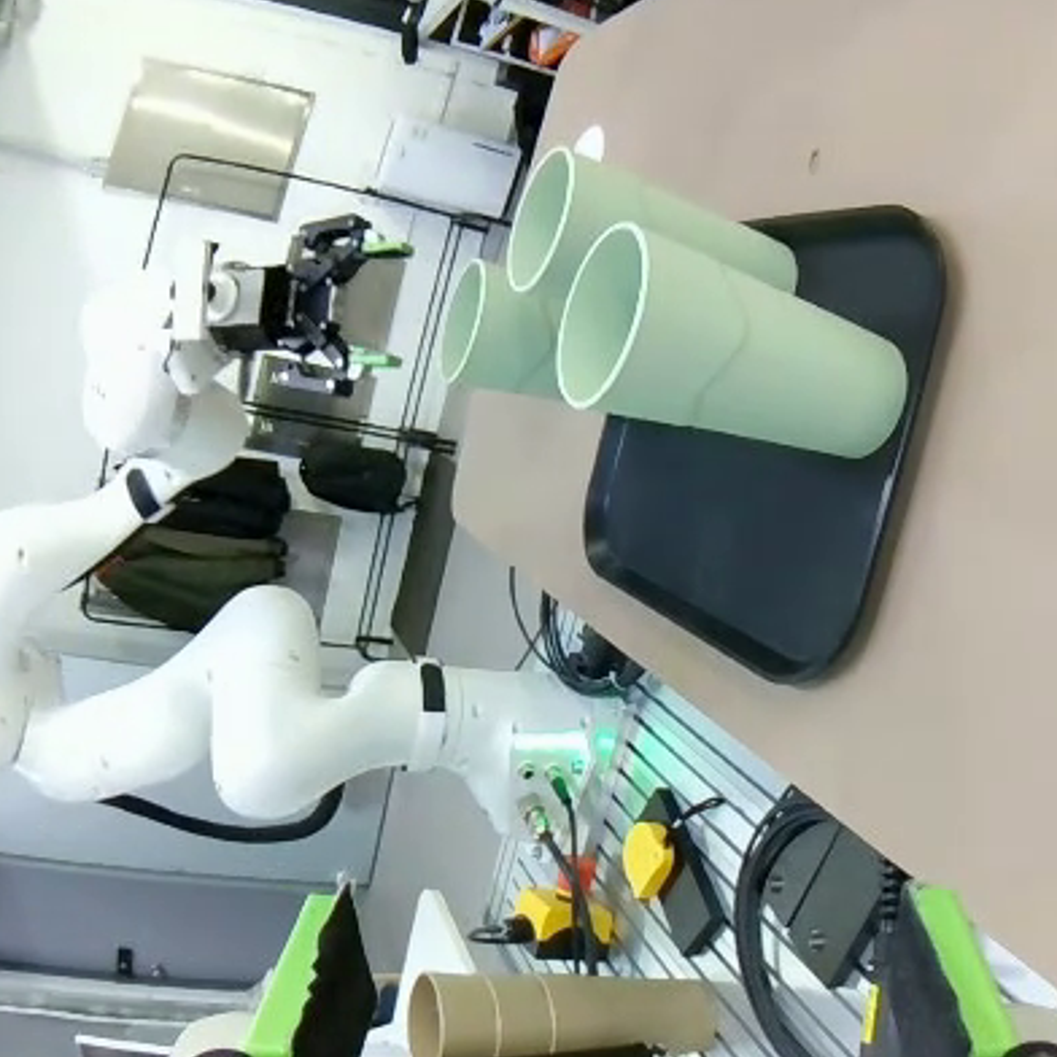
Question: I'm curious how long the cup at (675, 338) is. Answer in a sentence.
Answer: The object referred to as the cup at (675, 338) is roughly 172 millimeters long.

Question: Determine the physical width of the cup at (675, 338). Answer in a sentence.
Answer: The width of the cup at (675, 338) is 73 millimeters.

